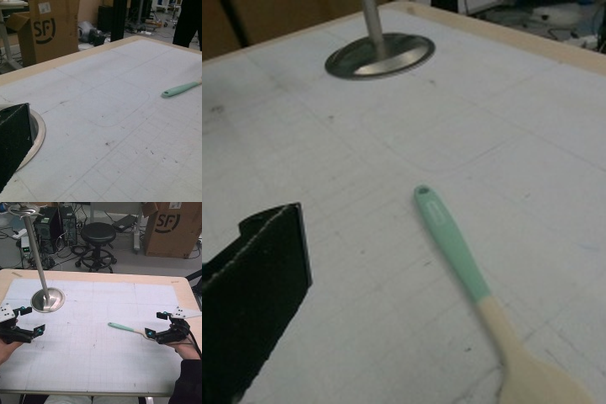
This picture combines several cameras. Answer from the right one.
Q: Estimate the distance between the camera and the point at 301,320. (Unit: inches) Roughly is fine. Leave out the unit.
A: 8
Q: need distance the spoon at pixel 468,278 to the point at 301,320
(Unit: inches) Roughly is fine. Leave out the unit.
A: 4
Q: Is the spoon at pixel 468,278 in excess of 5 inches from the lens? Answer yes or no.
A: Yes.
Q: Roughly how far is the point at 364,132 from the point at 211,133 in the actual scene (inches)? Roughly is fine. Leave out the unit.
A: 7
Q: What's the camera's distance to the point at 360,340 (inches)? Roughly is fine. Leave out the unit.
A: 8
